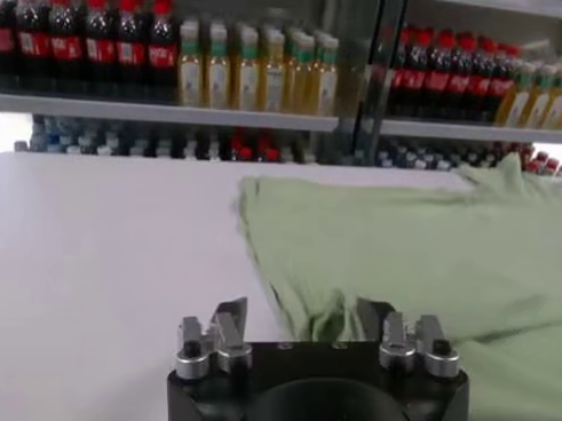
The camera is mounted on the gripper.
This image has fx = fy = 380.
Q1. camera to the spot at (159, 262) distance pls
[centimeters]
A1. 31.8

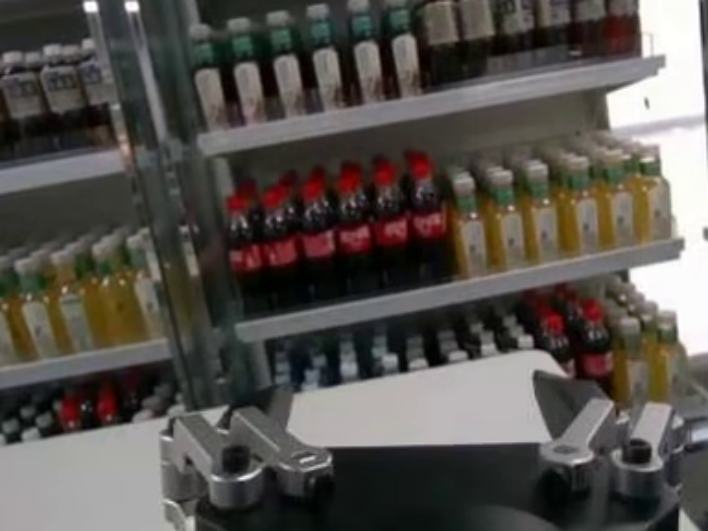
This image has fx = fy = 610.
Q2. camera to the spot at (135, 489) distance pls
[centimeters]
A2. 53.8

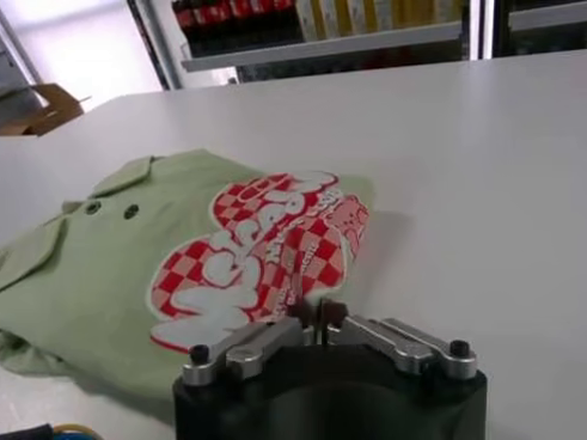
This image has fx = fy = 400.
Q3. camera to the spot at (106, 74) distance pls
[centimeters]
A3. 248.2

